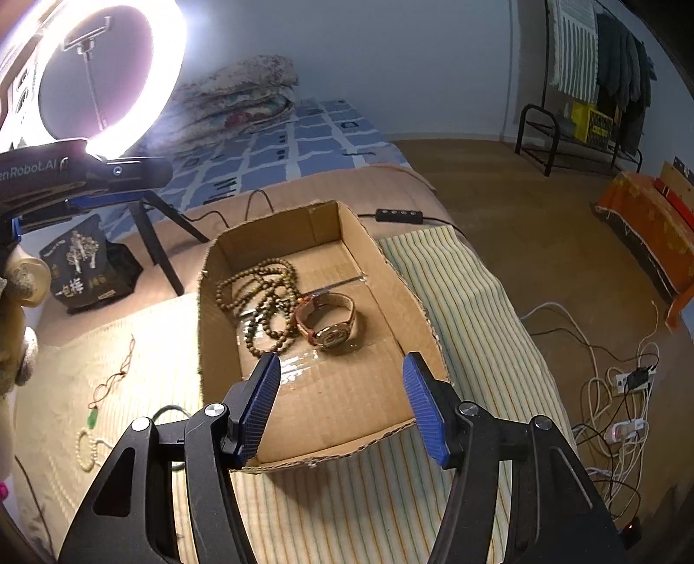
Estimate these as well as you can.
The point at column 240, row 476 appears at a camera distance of 7.1 in.
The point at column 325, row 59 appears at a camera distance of 40.9 in.
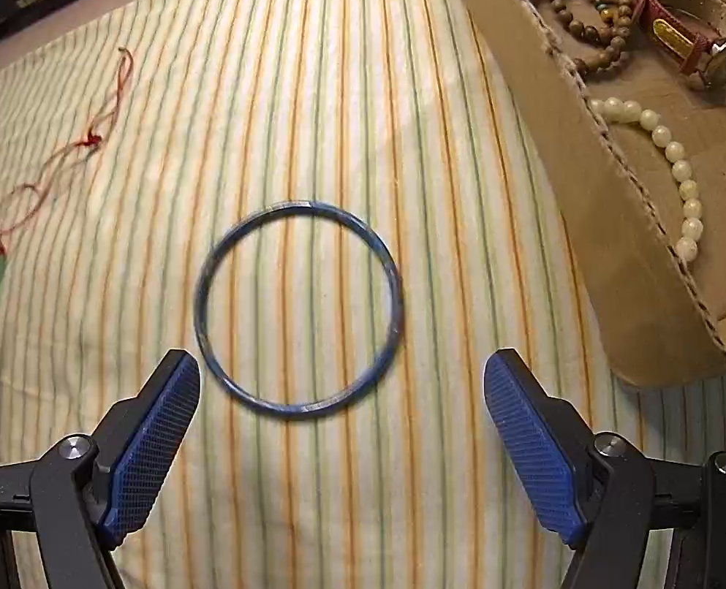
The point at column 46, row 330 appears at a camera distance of 6.2 in.
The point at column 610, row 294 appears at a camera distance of 4.3 in.
